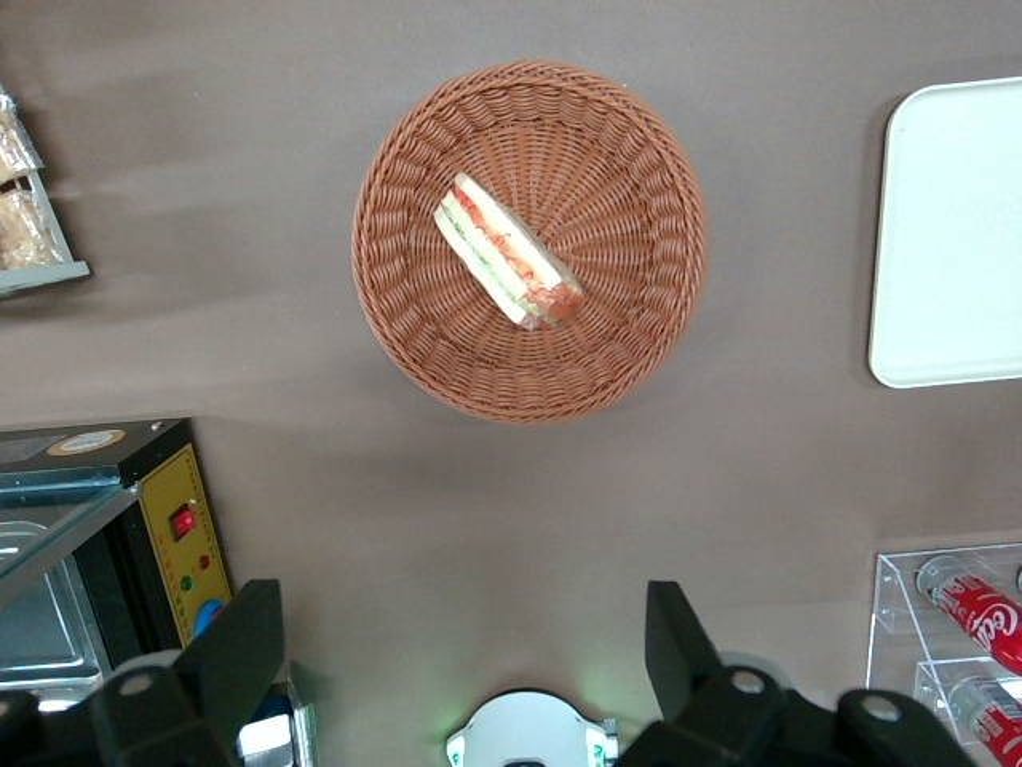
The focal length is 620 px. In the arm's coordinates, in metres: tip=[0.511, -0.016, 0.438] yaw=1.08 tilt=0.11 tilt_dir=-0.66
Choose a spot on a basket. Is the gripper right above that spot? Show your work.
Basket: at (411, 344)
Going straight down, the gripper lands at: (507, 325)
Error right in the picture: about -0.086 m
Error up in the picture: about -0.012 m
Picture right, in the arm's axes = (cos(yaw), sin(yaw)) = (cos(1.08), sin(1.08)) = (0.471, 0.882)
Picture up, in the arm's axes = (-sin(yaw), cos(yaw)) = (-0.882, 0.471)
Move = error right * picture right + error up * picture up = -0.086 * (0.471, 0.882) + (-0.012) * (-0.882, 0.471) = (-0.030, -0.082) m
Goal = tip + move = (0.511, -0.016) + (-0.030, -0.082) = (0.481, -0.098) m
Length of the move = sqrt((-0.030)^2 + (-0.082)^2) = 0.087 m
Lined up (within 0.02 m)? 0.087 >= 0.02, so no
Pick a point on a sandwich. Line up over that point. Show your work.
Sandwich: at (508, 258)
Going straight down, the gripper lands at: (507, 325)
Error right in the picture: about 0.003 m
Error up in the picture: about 0.066 m
Picture right, in the arm's axes = (cos(yaw), sin(yaw)) = (cos(1.08), sin(1.08)) = (0.471, 0.882)
Picture up, in the arm's axes = (-sin(yaw), cos(yaw)) = (-0.882, 0.471)
Move = error right * picture right + error up * picture up = 0.003 * (0.471, 0.882) + 0.066 * (-0.882, 0.471) = (-0.057, 0.034) m
Goal = tip + move = (0.511, -0.016) + (-0.057, 0.034) = (0.454, 0.018) m
Length of the move = sqrt((-0.057)^2 + 0.034^2) = 0.066 m
Lined up before moving (within 0.02 m)? 0.066 >= 0.02, so no
